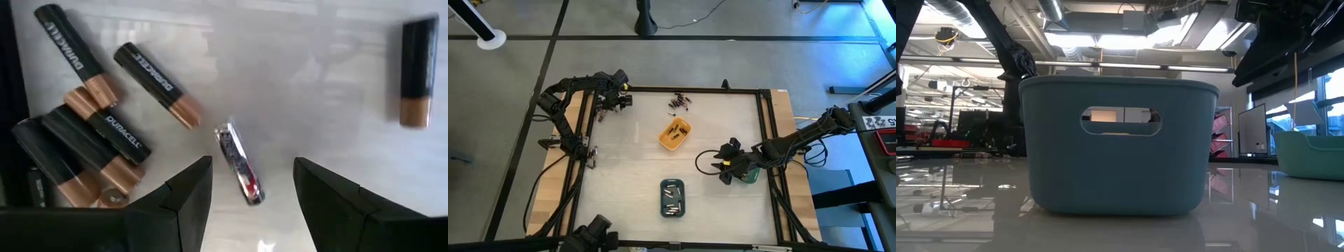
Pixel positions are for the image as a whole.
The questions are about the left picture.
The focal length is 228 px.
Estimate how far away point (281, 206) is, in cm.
12.0
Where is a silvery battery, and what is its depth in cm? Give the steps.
Pixel: (239, 163)
Edges: (222, 124), (256, 204)
Size in pixels = √((256 - 222)² + (204 - 124)²) = 87 px
True size ≈ 4.4 cm
Depth = focal length × true size / size in pixels = 228 × 4.4 / 87 = 11.5 cm
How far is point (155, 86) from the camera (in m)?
0.092
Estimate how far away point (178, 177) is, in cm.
8.1
